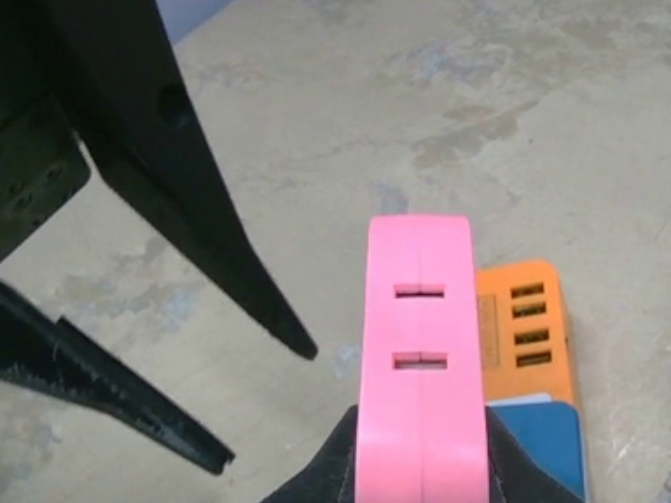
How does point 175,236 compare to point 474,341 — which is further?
point 175,236

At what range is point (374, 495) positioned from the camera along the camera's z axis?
0.09 m

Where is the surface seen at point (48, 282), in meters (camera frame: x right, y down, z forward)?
(-0.161, 0.018, 0.454)

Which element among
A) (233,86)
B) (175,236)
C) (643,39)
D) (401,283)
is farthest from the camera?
(233,86)

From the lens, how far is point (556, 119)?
387 mm

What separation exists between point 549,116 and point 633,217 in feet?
0.29

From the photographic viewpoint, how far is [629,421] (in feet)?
0.87

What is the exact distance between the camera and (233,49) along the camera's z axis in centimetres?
55.9

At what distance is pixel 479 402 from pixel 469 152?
0.31m

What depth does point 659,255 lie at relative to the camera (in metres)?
0.31

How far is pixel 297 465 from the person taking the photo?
30.8cm

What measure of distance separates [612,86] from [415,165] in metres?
0.11

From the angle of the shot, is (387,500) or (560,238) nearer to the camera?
(387,500)

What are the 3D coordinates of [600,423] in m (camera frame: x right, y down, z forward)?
(0.098, 0.064, 0.268)

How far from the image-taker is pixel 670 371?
10.68 inches

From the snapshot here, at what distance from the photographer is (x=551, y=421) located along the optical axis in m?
0.18

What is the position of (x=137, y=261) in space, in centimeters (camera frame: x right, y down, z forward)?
(-10.7, 0.6, 43.5)

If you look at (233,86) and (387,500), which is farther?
(233,86)

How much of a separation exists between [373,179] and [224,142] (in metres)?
0.12

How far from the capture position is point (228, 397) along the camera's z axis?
0.34 metres

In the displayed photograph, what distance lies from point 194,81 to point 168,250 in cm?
16.6

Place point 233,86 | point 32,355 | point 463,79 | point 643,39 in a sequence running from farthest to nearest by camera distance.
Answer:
point 233,86
point 463,79
point 643,39
point 32,355

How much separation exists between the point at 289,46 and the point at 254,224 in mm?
170
